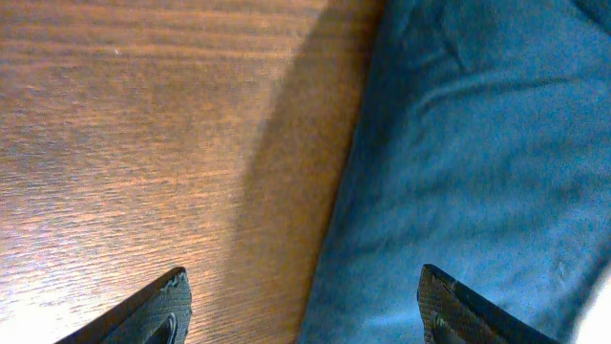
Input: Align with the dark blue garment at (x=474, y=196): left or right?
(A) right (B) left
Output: A
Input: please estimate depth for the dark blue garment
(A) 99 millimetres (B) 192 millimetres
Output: B
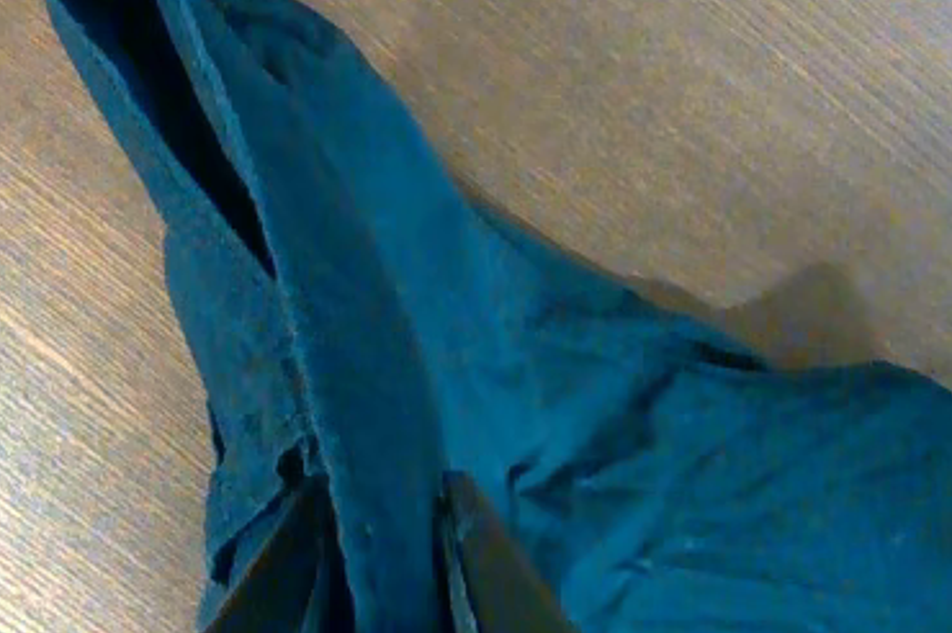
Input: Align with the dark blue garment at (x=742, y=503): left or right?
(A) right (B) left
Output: A
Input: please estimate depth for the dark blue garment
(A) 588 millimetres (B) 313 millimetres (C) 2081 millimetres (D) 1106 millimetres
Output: B
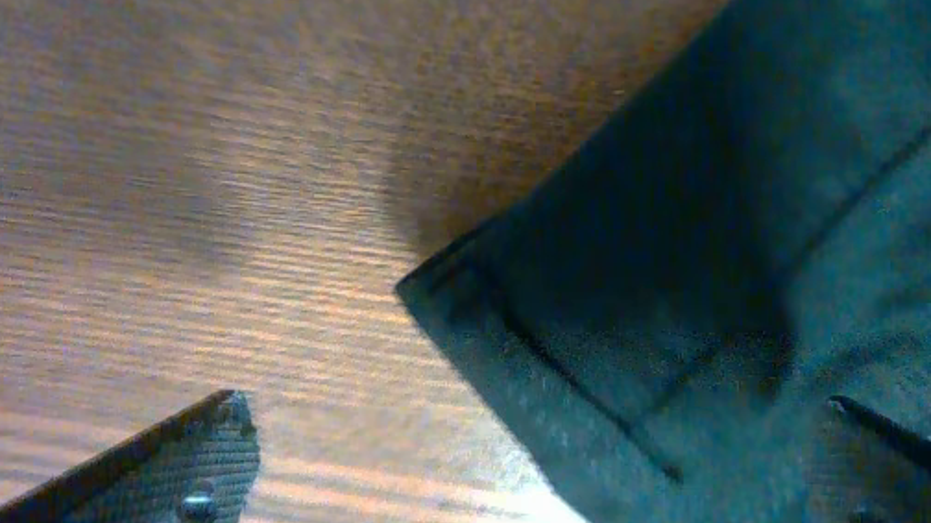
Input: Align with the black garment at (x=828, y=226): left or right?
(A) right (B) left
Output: A
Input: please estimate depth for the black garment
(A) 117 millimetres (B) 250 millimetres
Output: A
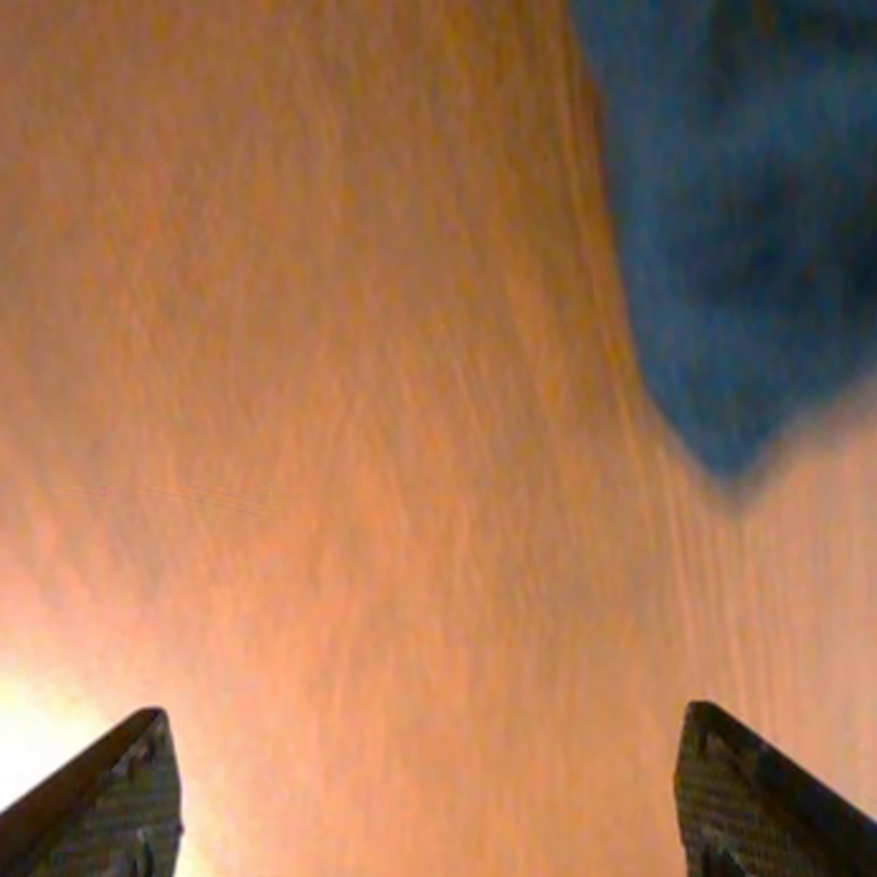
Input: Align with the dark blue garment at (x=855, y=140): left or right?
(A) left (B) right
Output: B
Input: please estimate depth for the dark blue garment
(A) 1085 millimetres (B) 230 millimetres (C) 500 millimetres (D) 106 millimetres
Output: B
